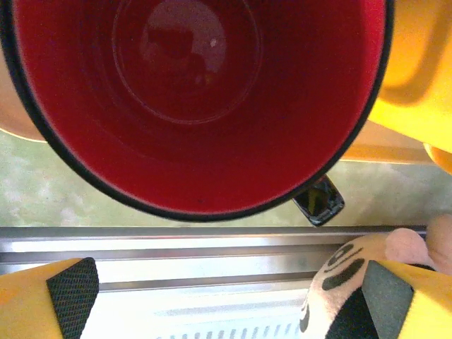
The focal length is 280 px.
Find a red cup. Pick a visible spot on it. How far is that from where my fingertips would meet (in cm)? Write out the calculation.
Where the fingertips would meet: pixel (229, 256), depth ≈ 9.5 cm
Red cup: pixel (198, 109), depth ≈ 14.5 cm
Forward = object depth - fingertip depth = 14.5 - 9.5 = 5.0 cm
Right of the fingertips ≈ -1.5 cm
Down from the fingertips ≈ -6.1 cm
Total distance = √(forward² + right² + down²) = √(5.0² + (-1.5)² + (-6.1)²) = 8.0 cm
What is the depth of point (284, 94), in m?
0.112
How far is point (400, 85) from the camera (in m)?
0.108
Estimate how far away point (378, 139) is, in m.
0.186
